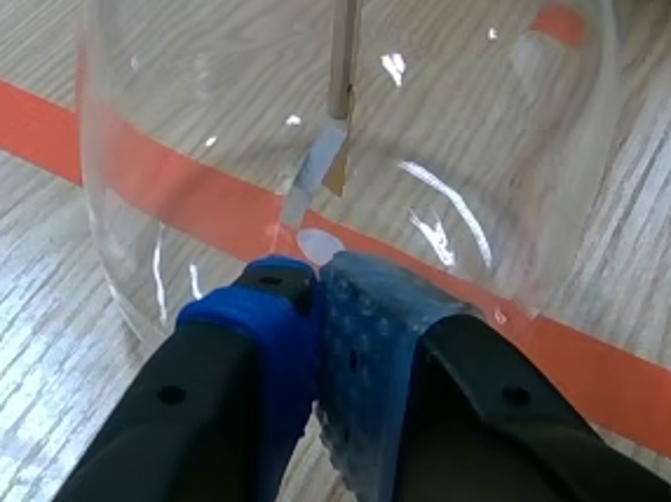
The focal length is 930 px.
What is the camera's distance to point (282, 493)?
0.560ft

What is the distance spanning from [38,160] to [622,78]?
0.512ft

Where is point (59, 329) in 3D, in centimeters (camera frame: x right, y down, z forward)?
(-5.8, 1.7, 19.0)

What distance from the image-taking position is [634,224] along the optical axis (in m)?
0.22

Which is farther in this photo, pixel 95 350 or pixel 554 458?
pixel 95 350

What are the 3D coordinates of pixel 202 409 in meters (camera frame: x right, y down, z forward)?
(-0.015, 0.018, 0.103)

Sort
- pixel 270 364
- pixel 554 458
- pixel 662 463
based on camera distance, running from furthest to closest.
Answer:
pixel 662 463, pixel 270 364, pixel 554 458

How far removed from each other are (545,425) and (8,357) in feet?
0.40

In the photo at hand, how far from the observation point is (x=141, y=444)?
0.314 ft

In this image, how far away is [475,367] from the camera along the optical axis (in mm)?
113

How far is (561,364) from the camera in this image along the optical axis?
195mm

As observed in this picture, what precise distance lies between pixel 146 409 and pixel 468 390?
37 mm

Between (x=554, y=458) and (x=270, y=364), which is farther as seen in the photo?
(x=270, y=364)

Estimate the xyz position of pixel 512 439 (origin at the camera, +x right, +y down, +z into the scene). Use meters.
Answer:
(0.019, 0.020, 0.100)

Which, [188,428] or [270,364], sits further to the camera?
[270,364]

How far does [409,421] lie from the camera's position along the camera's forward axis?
123 millimetres

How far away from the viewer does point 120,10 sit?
14.3cm

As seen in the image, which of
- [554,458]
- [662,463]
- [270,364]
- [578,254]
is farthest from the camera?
[578,254]

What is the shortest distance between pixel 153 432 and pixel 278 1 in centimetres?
6.6

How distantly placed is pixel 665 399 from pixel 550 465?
0.11 m

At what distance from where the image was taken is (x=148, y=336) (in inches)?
7.36

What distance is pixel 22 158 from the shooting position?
0.723 ft

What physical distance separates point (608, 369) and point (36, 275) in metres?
0.12
